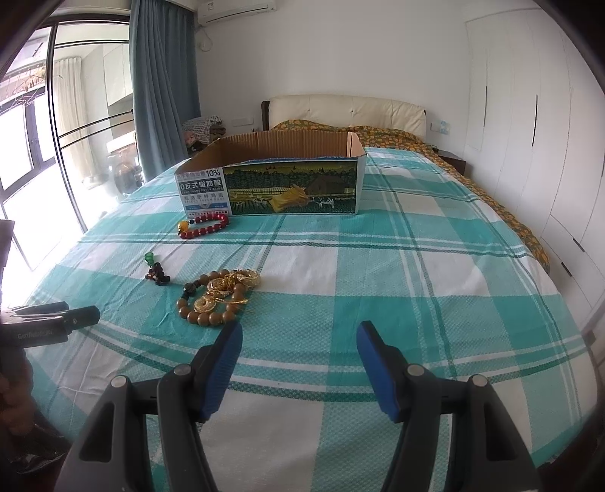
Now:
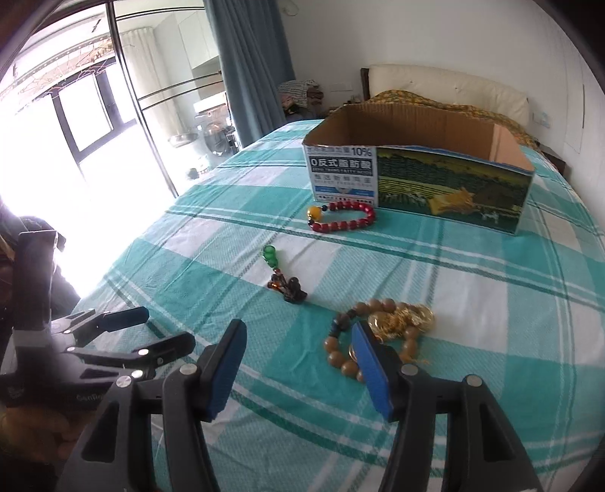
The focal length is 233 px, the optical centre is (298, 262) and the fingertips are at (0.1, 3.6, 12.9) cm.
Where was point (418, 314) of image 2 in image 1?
[244, 275]
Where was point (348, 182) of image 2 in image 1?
[207, 199]
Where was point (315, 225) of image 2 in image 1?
[182, 234]
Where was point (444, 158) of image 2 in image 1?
[273, 165]
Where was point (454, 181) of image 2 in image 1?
[286, 181]
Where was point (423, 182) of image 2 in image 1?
[261, 188]
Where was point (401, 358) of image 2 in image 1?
[228, 305]
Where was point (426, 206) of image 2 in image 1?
[268, 206]
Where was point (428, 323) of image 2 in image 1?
[251, 279]
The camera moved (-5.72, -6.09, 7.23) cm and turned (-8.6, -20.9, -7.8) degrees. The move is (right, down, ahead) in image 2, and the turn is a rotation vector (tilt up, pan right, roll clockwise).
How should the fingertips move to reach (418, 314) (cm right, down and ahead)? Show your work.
Match in image 1: (244, 275)
Lens distortion: too large to triangulate
Depth by eye ≈ 15.0 cm
Right of the camera ≈ 8.8 cm
Down from the camera ≈ 3.8 cm
Offset = (right, down, depth) - fingertips = (8.8, 3.8, 15.0) - (0.1, 3.6, 12.9) = (8.7, 0.2, 2.1) cm
If I closed now, would that point be between the fingertips? no
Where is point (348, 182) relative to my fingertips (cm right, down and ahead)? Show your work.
Match in image 1: (207, 199)
Lens distortion: too large to triangulate
Depth by eye ≈ 25.9 cm
Right of the camera ≈ 5.9 cm
Down from the camera ≈ -9.4 cm
Offset = (right, down, depth) - fingertips = (5.9, -9.4, 25.9) - (0.1, 3.6, 12.9) = (5.8, -13.0, 13.0) cm
If I closed now, would that point be between the fingertips? no
